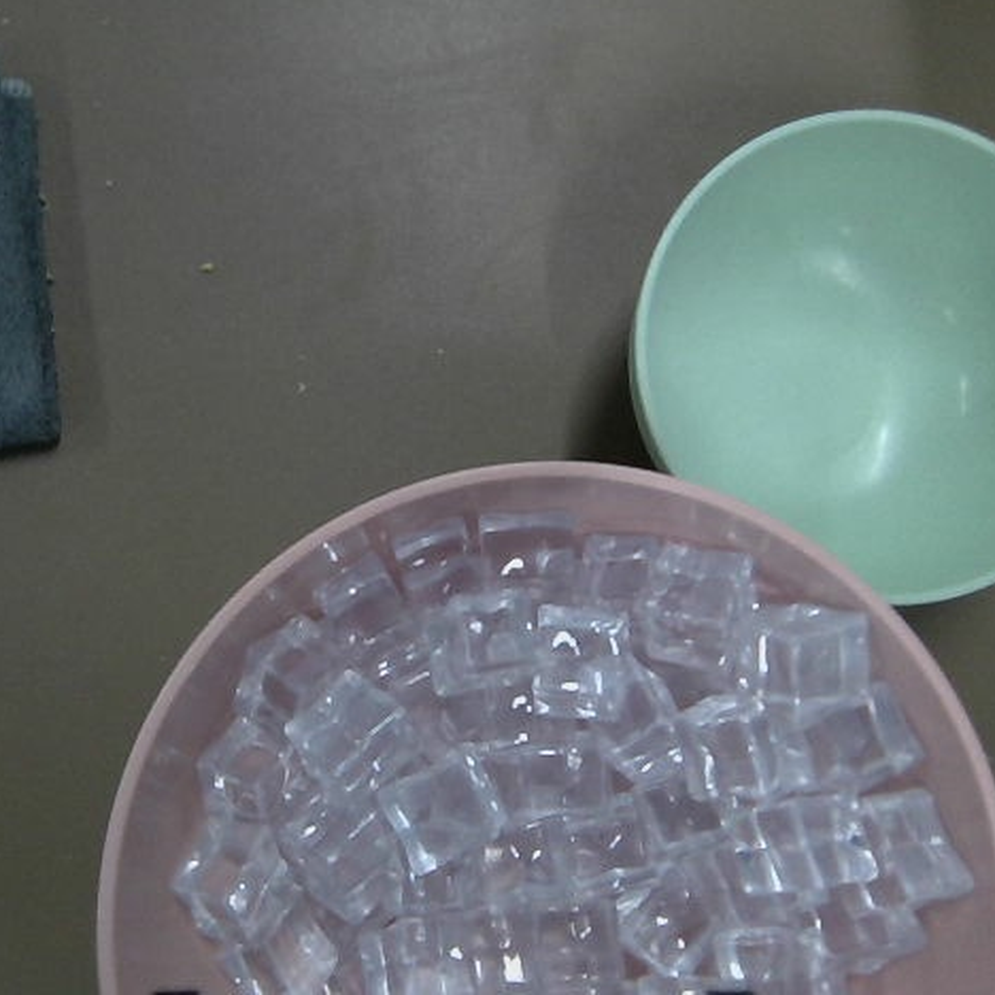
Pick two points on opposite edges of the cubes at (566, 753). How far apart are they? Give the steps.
True size: about 17.0 cm
Edges: (200, 753), (921, 753)
Size in the image = 921 - 200 = 721 px
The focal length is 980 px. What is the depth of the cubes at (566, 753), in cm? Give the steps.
Depth = focal length * true size / size in the image = 980 * 17.0 / 721 = 23.1 cm
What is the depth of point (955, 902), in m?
0.225
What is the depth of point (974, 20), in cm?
33.1
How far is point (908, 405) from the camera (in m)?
0.311
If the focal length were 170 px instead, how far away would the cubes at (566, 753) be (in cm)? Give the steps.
Depth = focal length * true size / size in the image = 170 * 17.0 / 721 = 4.0 cm
